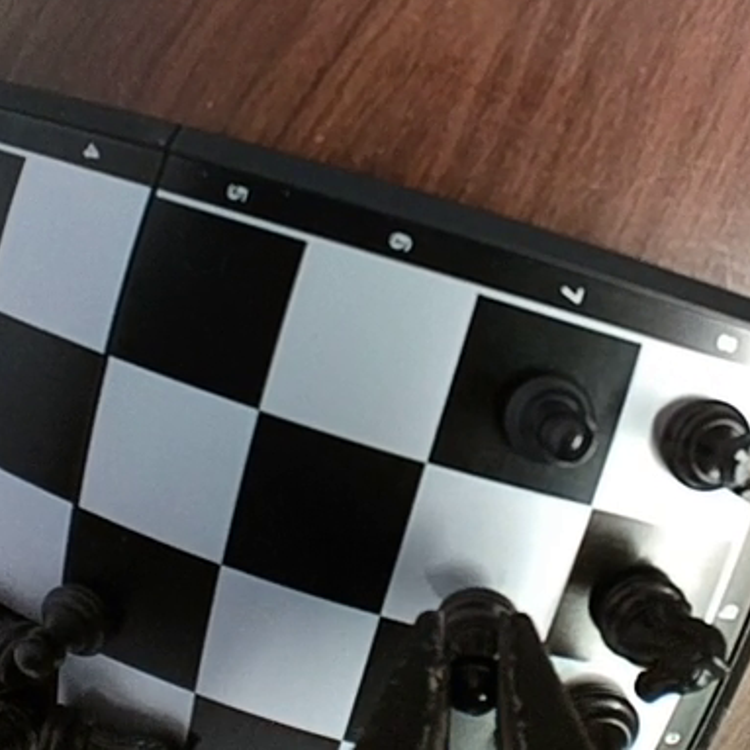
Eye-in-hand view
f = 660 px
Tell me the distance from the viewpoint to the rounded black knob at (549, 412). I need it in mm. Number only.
109
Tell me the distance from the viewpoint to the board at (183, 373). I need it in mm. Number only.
113
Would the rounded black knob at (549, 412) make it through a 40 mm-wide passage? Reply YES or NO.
YES
